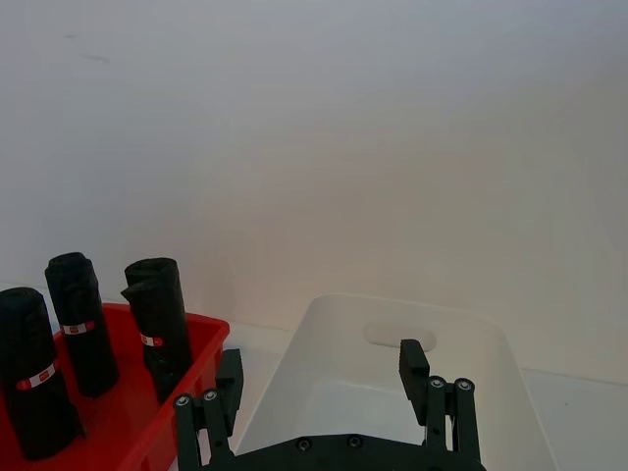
I'd like the distance from the camera to point x=248, y=243. Measure in cm. Round it. Number only.
51
At what distance from the camera does point x=573, y=96 appear in cm? Round it. Number only.
36
Does point x=569, y=214 lie beyond 90 cm of the camera? Return a boolean.
false
What is the depth value of point x=115, y=367 in cm? Round it. Number only.
44
Tell me the distance from the viewpoint to point x=346, y=84. Measure in cm. Round it. Number only.
41
depth of point x=572, y=391
Measure in cm. Round it. Number only.
44
What depth would a depth sensor at the camera report for point x=392, y=71 in cm? Round it. Number only.
39
Using depth, how far is point x=392, y=71 from point x=573, y=96 in cm? Round it. Number only.
17
